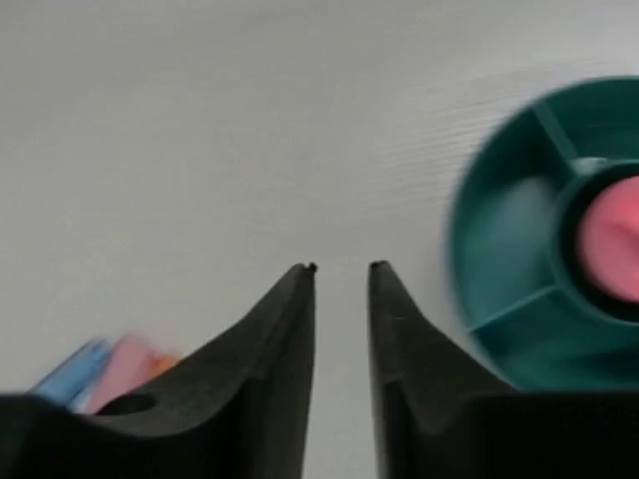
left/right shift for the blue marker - 179 mm to the left
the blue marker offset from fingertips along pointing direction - 88 mm
